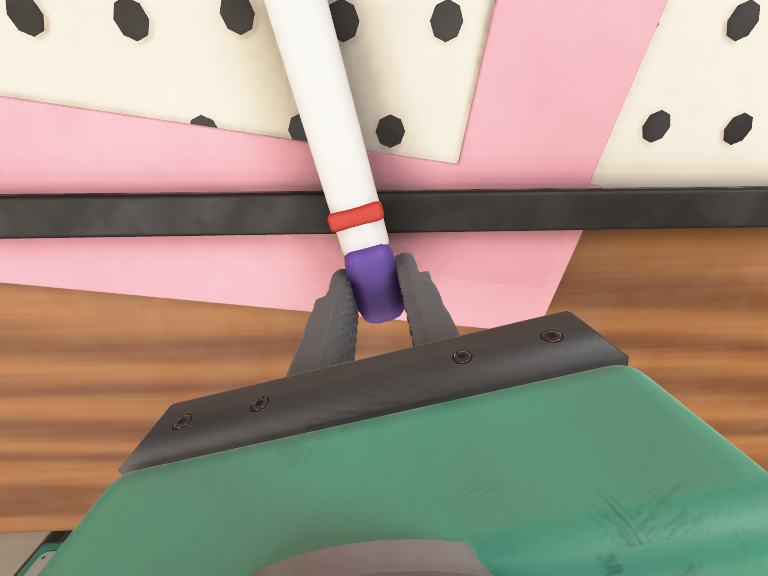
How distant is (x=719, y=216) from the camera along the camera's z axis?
190mm

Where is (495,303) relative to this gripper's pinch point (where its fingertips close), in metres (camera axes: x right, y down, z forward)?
(0.093, 0.018, 0.043)

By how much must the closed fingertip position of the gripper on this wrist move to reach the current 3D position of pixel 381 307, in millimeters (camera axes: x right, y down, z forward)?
(3, 17, -20)

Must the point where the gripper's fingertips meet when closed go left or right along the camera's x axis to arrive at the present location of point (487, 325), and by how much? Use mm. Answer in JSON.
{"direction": "right", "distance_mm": 90}

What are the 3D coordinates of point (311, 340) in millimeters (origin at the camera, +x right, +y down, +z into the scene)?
(-28, 20, 112)

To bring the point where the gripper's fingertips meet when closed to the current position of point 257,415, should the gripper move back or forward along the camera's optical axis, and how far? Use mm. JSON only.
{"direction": "back", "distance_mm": 118}

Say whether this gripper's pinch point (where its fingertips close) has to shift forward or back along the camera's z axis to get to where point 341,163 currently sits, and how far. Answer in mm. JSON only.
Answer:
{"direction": "back", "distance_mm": 40}

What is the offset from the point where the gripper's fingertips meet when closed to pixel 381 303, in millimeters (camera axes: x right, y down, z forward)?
(3, 15, -20)

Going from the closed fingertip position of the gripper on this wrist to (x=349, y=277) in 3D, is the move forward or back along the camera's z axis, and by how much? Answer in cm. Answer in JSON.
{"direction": "back", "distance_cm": 2.1}

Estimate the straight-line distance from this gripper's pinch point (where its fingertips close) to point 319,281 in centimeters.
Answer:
5.2

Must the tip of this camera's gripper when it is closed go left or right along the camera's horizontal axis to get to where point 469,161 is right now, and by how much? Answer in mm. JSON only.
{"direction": "right", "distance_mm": 58}

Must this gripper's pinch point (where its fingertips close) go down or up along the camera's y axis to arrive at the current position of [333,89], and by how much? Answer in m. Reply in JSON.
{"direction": "up", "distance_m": 0.087}

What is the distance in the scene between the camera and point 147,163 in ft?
0.57

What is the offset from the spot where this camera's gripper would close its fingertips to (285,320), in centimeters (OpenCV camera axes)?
(-7.5, 3.2, 4.8)

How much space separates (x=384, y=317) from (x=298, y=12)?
0.15 m

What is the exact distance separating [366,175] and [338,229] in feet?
0.10

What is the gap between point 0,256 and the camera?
0.646 feet

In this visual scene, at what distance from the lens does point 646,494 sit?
1.42 inches

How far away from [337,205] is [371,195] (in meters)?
0.02

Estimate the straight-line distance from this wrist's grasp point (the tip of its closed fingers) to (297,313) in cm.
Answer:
8.3
